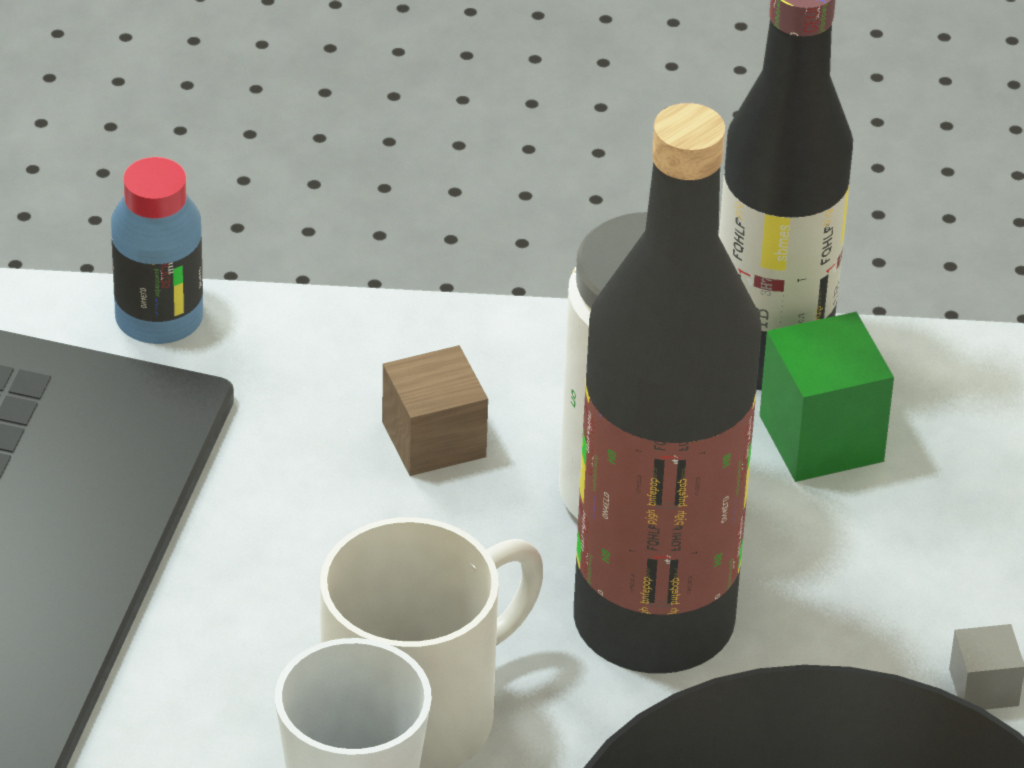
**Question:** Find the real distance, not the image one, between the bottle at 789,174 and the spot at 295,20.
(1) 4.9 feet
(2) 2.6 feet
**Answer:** 1

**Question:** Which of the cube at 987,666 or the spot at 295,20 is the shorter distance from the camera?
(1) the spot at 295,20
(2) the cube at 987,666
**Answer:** 2

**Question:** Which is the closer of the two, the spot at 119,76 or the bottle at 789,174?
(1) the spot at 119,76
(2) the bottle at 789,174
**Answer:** 2

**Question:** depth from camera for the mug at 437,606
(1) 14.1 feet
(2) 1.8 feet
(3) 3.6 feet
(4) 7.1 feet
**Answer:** 4

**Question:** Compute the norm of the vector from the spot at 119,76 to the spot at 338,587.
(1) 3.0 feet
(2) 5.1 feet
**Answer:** 2

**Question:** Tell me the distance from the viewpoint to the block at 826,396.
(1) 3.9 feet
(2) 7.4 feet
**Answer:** 2

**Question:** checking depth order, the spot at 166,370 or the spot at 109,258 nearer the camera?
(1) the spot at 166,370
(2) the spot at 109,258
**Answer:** 1

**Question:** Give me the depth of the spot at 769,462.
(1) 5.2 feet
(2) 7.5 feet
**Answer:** 2

